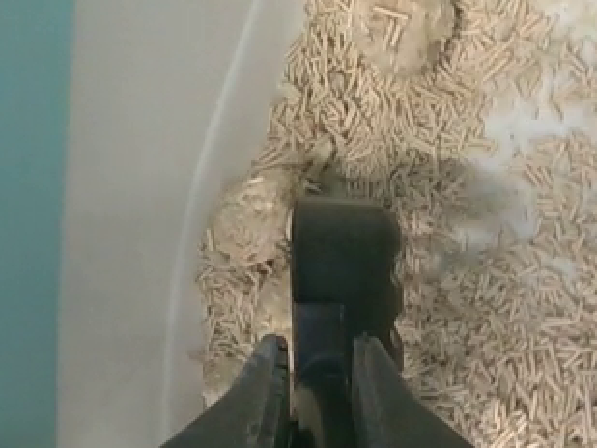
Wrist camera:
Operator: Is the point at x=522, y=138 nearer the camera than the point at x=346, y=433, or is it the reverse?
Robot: The point at x=346, y=433 is nearer.
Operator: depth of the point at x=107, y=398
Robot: Approximately 0.267m.
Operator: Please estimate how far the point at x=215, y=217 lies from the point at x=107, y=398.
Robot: roughly 0.075m
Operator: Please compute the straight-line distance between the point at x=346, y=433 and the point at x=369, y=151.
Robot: approx 0.146m
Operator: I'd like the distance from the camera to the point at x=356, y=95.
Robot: Around 0.252m.
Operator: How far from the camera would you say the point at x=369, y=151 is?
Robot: Depth: 0.251m.
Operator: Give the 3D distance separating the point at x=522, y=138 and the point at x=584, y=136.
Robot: approx 0.019m
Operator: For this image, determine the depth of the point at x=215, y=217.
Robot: The camera is 0.275m from the point at x=215, y=217.
